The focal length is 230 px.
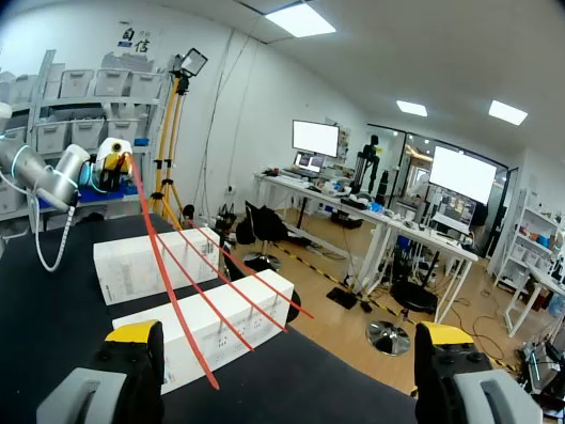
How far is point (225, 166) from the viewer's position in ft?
9.57

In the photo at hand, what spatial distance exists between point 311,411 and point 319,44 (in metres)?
3.44

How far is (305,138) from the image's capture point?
2.56 meters

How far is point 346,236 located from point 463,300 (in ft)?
6.52

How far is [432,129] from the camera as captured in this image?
4.46m

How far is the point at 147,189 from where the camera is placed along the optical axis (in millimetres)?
1929

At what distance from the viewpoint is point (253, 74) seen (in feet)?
8.93

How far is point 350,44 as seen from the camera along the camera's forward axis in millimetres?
2222

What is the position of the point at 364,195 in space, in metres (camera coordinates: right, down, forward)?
(0.737, -0.151, 1.932)

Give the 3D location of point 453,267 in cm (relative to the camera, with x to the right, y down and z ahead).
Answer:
(271.3, 83.1, 274.0)

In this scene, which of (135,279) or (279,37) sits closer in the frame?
(135,279)

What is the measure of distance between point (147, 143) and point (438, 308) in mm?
3140

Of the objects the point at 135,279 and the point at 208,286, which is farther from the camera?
the point at 208,286

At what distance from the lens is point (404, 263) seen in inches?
98.10

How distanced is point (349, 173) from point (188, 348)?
5.14 metres

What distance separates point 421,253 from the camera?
257.7 cm

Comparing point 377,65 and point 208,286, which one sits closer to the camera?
point 208,286

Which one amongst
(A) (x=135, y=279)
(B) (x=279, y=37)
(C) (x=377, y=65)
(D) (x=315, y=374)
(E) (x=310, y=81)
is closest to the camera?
(D) (x=315, y=374)

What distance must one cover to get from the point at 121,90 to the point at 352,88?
13.246 ft

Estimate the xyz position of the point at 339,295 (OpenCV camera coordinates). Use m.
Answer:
(0.489, 0.717, 1.812)

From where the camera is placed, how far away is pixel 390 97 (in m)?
3.70

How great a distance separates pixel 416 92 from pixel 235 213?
11.930 ft

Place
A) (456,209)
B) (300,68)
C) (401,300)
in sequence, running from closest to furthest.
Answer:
(401,300), (456,209), (300,68)
